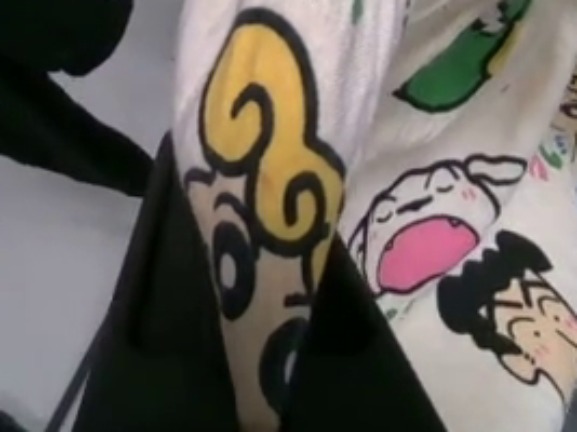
From this vantage point, how far off is the point at (x=74, y=335) (centimeters)?
=> 115.8
How far does the point at (x=44, y=186) lie from the point of view of this shot (centimeters)?
=> 126.5
Let me know the depth of the point at (x=96, y=238). [centimeters]
=> 120.7
Depth of the point at (x=1, y=381) from the viewer (centimeters)?
=> 115.9
If I'm looking through this camera, how far away is the point at (x=141, y=68) (centimeters)?
=> 131.4
The point at (x=74, y=335) from the point at (x=141, y=68), distance (centimeters)?
=> 51.9
Based on this photo, what's the distance between the point at (x=44, y=186) and the point at (x=85, y=351) (centimeters)?
=> 32.4
